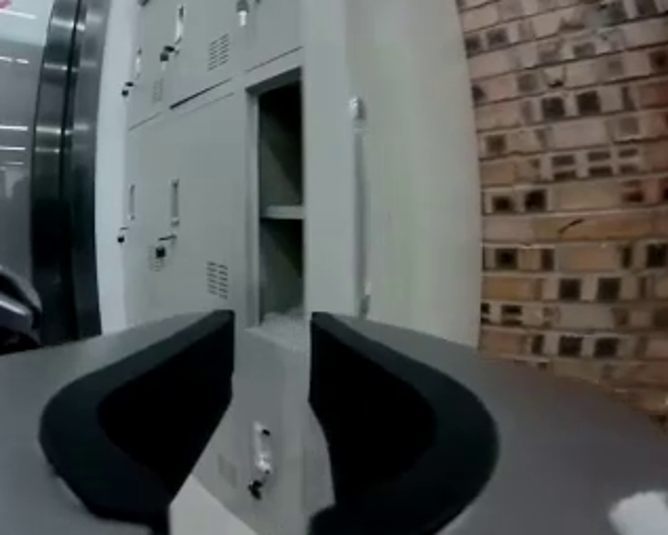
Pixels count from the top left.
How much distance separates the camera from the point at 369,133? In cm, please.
38.9 cm.
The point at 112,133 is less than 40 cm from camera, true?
No.
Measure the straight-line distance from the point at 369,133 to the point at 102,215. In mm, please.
856 mm.
